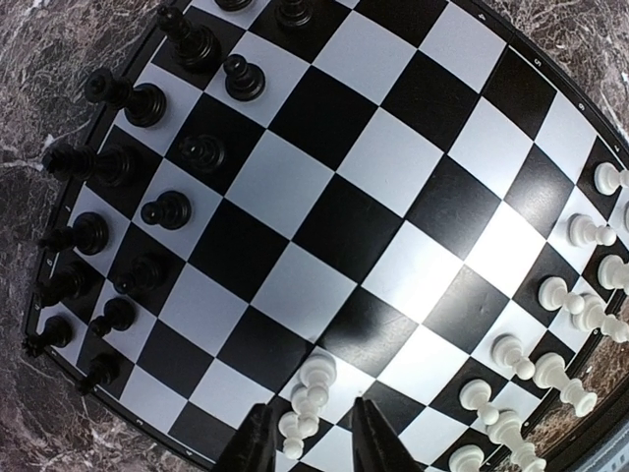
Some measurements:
Need the closer of the surface at (189, 50) and the surface at (196, 308) to the camera. Tell me briefly.
Answer:
The closer one is the surface at (189, 50).
Check: the surface at (501, 221) nearer than 0.3 metres to camera?
Answer:
yes
Judge whether the surface at (457, 289) lies more than 0.26 metres away from the camera.
Answer:
no
distance from camera to the surface at (316, 372)? Tell me briefly.
Answer:
It's 0.137 metres away.
